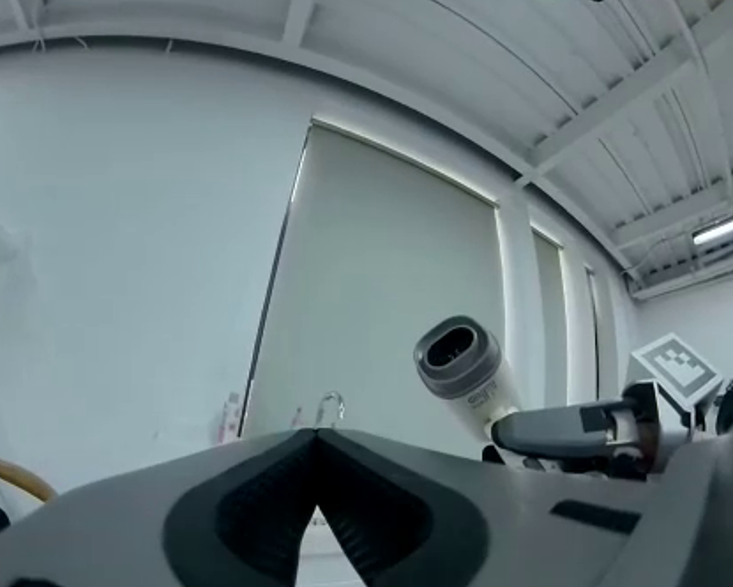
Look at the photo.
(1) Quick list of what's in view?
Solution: Gripper jaws, a second robot arm or gripper, a white and grey cylindrical object, a square marker, window blinds, a wall, ceiling beams and a light.
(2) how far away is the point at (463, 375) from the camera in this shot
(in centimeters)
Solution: 19.0
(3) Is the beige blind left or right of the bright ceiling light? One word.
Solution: Left
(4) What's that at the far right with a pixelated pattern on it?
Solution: It's a tilted white square plate with a grey and white blocky marker on it.
